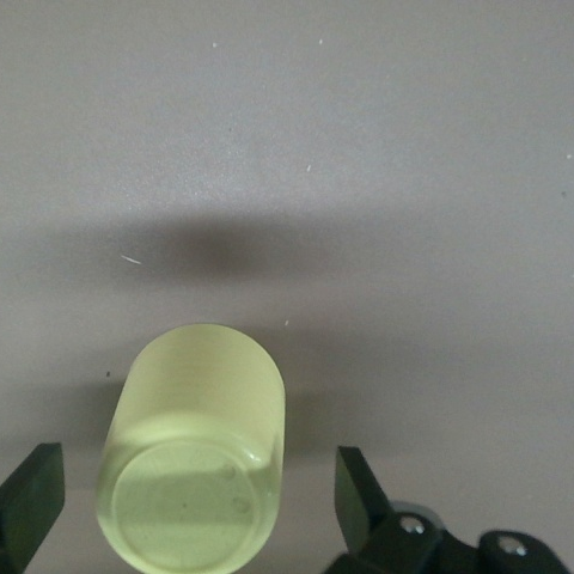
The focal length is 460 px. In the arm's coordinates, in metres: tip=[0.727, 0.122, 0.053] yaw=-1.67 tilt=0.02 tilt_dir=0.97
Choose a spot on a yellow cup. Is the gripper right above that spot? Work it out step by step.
Yellow cup: at (194, 450)
Spot straight below the gripper: (204, 457)
Error right in the picture ≈ -0.001 m
Error up in the picture ≈ 0.016 m
Picture right, in the arm's axes = (cos(yaw), sin(yaw)) = (cos(-1.67), sin(-1.67)) = (-0.099, -0.995)
Picture up, in the arm's axes = (-sin(yaw), cos(yaw)) = (0.995, -0.099)
Move = error right × picture right + error up × picture up = -0.001 × (-0.099, -0.995) + 0.016 × (0.995, -0.099) = (0.016, -0.001) m
Goal = tip + move = (0.727, 0.122) + (0.016, -0.001) = (0.743, 0.121) m
Distance to move = √(0.016² + (-0.001)²) = 0.016 m
Lined up (within 0.02 m)? 0.016 < 0.02, so yes
